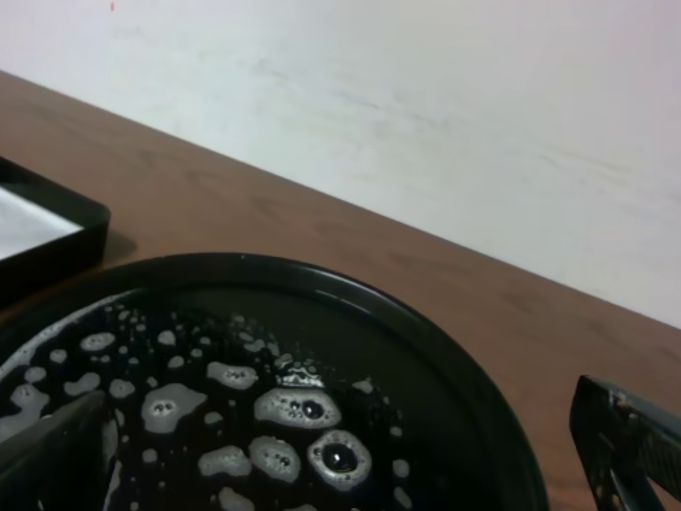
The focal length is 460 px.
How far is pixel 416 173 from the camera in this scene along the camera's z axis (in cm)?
61.3

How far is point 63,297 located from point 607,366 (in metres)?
0.50

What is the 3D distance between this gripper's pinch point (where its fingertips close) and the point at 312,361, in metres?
0.27

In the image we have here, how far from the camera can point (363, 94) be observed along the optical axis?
598 mm

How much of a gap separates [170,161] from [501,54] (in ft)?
1.49

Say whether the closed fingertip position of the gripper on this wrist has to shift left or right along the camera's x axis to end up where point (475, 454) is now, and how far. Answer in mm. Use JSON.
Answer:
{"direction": "right", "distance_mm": 94}

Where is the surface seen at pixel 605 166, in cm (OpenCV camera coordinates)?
(30.6, -10.3, 53.6)

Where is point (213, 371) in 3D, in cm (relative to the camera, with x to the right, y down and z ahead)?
(-9.1, 8.3, 32.7)

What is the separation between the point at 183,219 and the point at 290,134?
222mm

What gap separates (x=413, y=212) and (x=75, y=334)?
0.44 metres

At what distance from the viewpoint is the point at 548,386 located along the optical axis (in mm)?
412

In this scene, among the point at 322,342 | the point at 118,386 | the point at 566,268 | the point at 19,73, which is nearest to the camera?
the point at 118,386

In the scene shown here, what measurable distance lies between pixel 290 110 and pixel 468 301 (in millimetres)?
358

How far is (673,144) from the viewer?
0.51 m

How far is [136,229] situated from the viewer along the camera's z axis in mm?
475

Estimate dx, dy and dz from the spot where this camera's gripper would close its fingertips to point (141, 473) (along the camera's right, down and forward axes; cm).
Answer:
(-10.8, 8.6, 15.6)

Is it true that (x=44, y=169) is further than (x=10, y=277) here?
Yes

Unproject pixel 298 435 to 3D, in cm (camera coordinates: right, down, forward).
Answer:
(-2.7, 11.6, 29.8)

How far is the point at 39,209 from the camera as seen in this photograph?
44.0 cm

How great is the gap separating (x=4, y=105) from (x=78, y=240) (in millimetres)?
483

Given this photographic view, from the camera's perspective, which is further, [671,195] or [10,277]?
[671,195]

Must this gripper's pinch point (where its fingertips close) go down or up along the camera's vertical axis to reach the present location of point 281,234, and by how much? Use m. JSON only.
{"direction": "up", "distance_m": 0.059}

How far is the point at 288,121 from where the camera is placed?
0.65 m

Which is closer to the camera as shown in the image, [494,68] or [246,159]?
[494,68]

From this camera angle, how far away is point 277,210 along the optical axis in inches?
23.14

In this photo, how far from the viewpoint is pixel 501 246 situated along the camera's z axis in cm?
61.3

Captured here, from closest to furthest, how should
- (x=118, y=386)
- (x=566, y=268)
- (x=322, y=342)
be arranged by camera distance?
(x=118, y=386) < (x=322, y=342) < (x=566, y=268)
